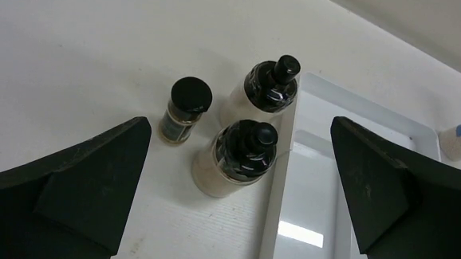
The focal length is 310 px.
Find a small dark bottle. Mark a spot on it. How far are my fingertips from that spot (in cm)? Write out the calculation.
Where the fingertips would meet: at (239, 124), depth ~ 14.9 cm
Small dark bottle: at (190, 100), depth ~ 30.0 cm
Forward = object depth - fingertip depth = 30.0 - 14.9 = 15.1 cm
Right of the fingertips ~ -5.2 cm
Down from the fingertips ~ -0.6 cm
Distance = sqrt(forward**2 + right**2 + down**2) = sqrt(15.1**2 + (-5.2)**2 + (-0.6)**2) = 16.0 cm
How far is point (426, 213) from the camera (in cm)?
7.1
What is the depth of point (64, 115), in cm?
34.6
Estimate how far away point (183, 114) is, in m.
0.303
